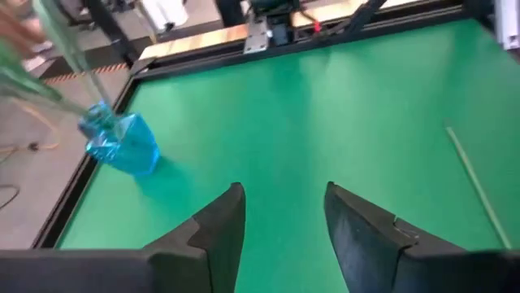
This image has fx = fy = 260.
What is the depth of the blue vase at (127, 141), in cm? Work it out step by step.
Real size ≈ 12.6 cm
Endpoints: (79, 121), (159, 154)
Apparent size = √((159 − 79)² + (154 − 121)²) = 87 px
Distance = focal length × real size ÷ apparent size = 260 × 12.6 ÷ 87 = 37.7 cm
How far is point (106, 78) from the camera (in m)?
2.548
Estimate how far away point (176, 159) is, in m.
0.445
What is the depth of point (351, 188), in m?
0.339
